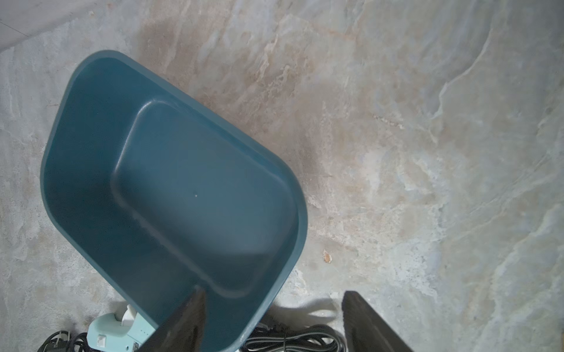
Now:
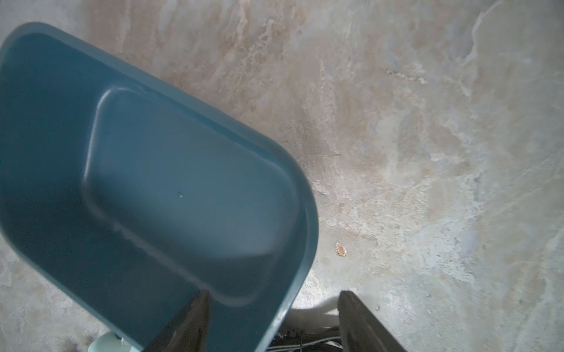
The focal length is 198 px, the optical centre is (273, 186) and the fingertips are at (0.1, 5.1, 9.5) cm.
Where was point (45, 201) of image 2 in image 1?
[82, 185]
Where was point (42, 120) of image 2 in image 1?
[94, 119]
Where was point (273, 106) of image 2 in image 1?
[282, 131]
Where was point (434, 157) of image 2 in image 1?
[407, 187]
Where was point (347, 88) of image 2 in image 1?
[342, 125]
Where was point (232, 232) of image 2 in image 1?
[235, 231]
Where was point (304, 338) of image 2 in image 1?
[288, 333]
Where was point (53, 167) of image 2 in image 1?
[93, 157]
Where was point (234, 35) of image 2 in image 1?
[257, 73]
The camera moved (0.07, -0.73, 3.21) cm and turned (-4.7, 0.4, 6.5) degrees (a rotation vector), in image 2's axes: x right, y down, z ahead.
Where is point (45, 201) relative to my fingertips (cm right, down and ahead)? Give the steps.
In image 1: (82, 185)
Lens distortion: small
With the camera's turn undone = (82, 185) rotated by (4.7, -0.4, -6.5) degrees = (80, 191)
Parallax in x = 80 - 45 = 35 px
Pixels from centre = 80 - 273 = -193 px
Depth = (focal length * move right - pixels from centre * move ahead) / parallax = (198 * 0.07 - (-193) * 3.21) / 35 = (13.86 - (-619.53)) / 35 = 633.39 / 35 = 18.1 cm
Right of the camera = (x - centre x) * depth / focal length = (45 - 273) * 18.1 / 198 = -20.8 cm
Down from the camera = (y - centre y) * depth / focal length = (201 - 186) * 18.1 / 198 = 1.4 cm
Offset = (right, down, depth) - fingertips = (-20.8, 1.4, 18.1) - (0.1, 5.1, 9.5) = (-20.9, -3.7, 8.6) cm
Is that point where the fingertips would close? no
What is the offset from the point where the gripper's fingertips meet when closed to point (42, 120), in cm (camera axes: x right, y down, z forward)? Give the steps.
In image 1: (94, 119)
Lens distortion: small
With the camera's turn undone = (94, 119) rotated by (4.7, -0.4, -6.5) degrees = (79, 122)
Parallax in x = 79 - 42 = 37 px
Pixels from centre = 79 - 273 = -194 px
Depth = (focal length * move right - pixels from centre * move ahead) / parallax = (198 * 0.07 - (-194) * 3.21) / 37 = (13.86 - (-622.74)) / 37 = 636.6 / 37 = 17.2 cm
Right of the camera: about -20.1 cm
Down from the camera: about -5.4 cm
Offset = (right, down, depth) - fingertips = (-20.1, -5.4, 17.2) - (0.1, 5.1, 9.5) = (-20.2, -10.5, 7.7) cm
Is that point where the fingertips would close? no
